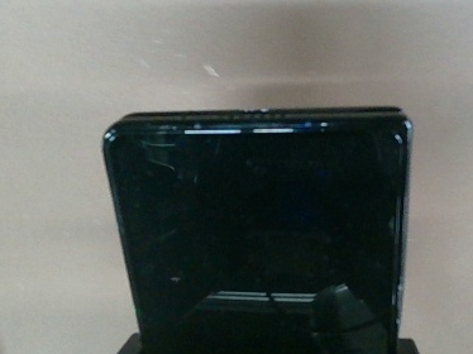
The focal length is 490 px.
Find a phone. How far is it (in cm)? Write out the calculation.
Location: (262, 216)
Edges: (132, 290), (401, 290)
Apparent span = 401 - 132 = 269 px
Actual span ~ 7.0 cm
Distance = focal length * actual span / apparent span = 490 * 7.0 / 269 = 12.8 cm
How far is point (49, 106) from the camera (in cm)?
21.5
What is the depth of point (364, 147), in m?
0.11
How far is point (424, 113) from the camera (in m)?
0.21
